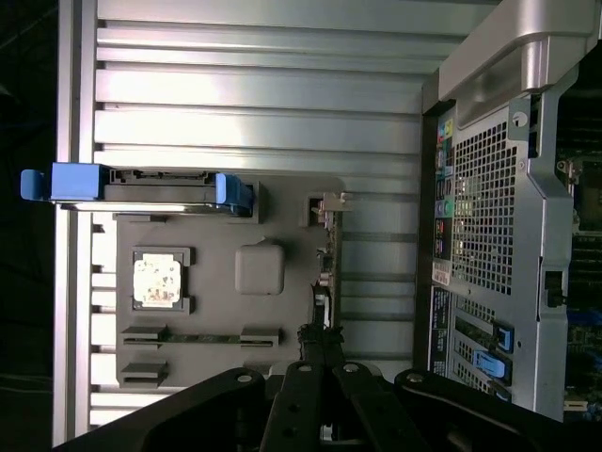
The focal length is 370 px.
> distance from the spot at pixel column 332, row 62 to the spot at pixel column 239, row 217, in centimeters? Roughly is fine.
Approximately 18 cm
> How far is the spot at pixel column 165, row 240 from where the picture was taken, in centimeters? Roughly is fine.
Approximately 36 cm
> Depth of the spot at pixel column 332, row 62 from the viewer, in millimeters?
Approximately 361 mm
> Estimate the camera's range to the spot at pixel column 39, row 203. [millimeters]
Approximately 1208 mm
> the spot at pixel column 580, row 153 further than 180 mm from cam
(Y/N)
Y
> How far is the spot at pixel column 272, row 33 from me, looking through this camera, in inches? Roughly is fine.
Approximately 14 in
